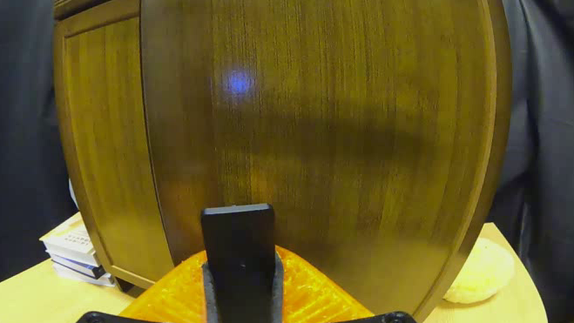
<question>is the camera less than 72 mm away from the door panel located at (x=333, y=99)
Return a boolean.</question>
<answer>False</answer>
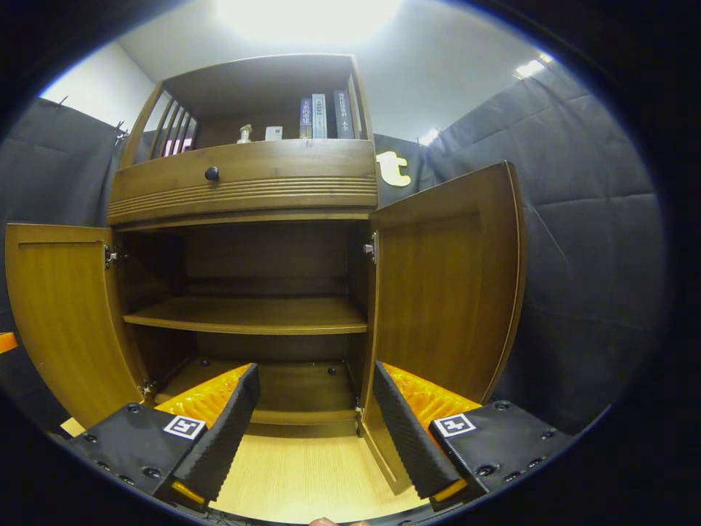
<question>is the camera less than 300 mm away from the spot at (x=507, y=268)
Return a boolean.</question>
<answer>True</answer>
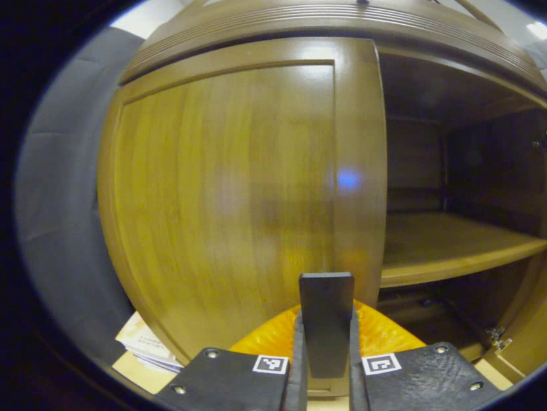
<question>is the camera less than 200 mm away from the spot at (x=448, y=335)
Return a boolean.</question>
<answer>False</answer>
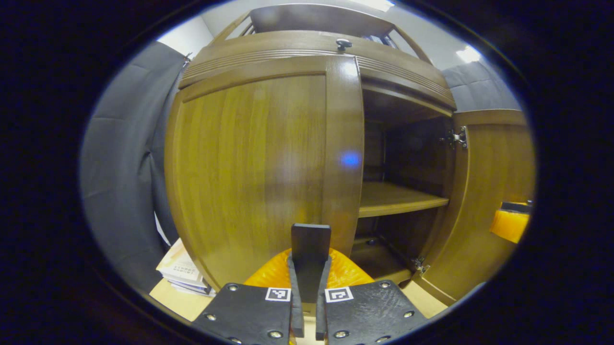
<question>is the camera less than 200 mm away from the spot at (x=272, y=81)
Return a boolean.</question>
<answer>True</answer>
